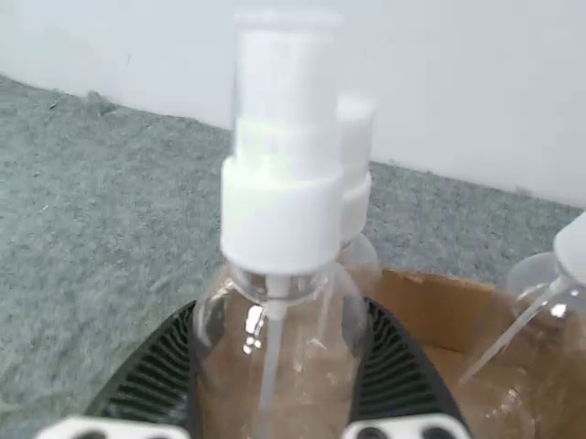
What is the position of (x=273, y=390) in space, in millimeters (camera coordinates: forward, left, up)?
(89, 6, -37)

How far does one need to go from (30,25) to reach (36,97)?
0.228ft

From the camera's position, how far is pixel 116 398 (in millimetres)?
75

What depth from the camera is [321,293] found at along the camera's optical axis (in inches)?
3.33

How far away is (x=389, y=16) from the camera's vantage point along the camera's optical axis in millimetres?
280

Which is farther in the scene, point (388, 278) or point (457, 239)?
point (457, 239)

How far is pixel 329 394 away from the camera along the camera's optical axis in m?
0.091

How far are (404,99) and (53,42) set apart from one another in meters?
0.344

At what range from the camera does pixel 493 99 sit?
11.28 inches

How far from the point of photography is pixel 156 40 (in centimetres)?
36.0

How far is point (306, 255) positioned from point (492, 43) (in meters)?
0.257

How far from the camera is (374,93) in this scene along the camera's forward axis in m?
0.316

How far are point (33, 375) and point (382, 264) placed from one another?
19.6 centimetres

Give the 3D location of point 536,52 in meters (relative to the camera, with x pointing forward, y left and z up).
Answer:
(0.261, -0.147, 0.106)

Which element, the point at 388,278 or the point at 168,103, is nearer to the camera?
the point at 388,278

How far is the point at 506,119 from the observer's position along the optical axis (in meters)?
0.291

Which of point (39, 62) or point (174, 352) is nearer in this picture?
point (174, 352)
